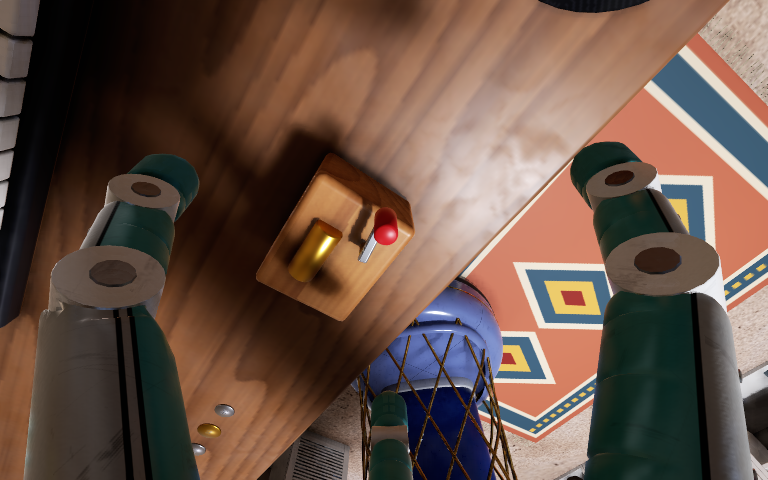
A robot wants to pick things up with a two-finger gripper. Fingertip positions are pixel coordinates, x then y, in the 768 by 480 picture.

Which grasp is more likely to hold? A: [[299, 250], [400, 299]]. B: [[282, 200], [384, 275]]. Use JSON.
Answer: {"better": "B", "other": "finger_hits_object"}

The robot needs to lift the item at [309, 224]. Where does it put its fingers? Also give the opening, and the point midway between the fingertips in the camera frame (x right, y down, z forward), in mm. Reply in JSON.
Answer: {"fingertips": [[275, 207], [389, 272]], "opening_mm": 90, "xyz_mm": [-33, 1, 230]}

